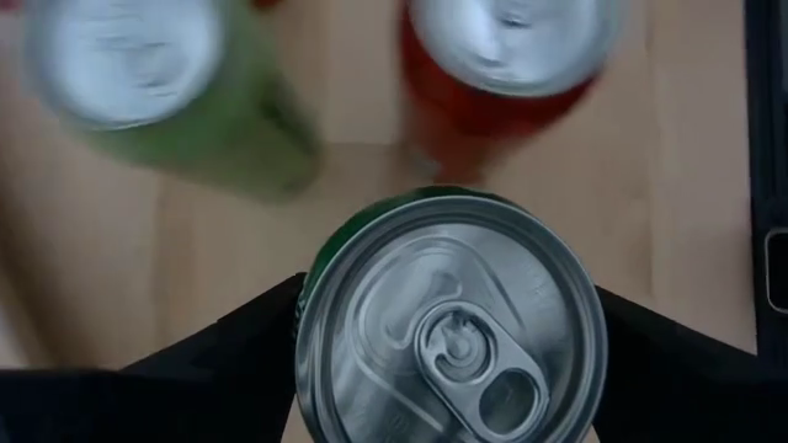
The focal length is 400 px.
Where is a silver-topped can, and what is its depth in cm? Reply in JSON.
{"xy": [452, 340], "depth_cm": 6.6}
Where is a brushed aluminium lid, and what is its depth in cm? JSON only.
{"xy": [124, 54], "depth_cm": 10.7}
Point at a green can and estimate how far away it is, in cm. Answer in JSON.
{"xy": [156, 75], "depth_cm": 10.6}
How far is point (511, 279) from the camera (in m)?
0.070
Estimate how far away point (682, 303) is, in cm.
22.0
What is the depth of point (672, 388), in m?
0.064
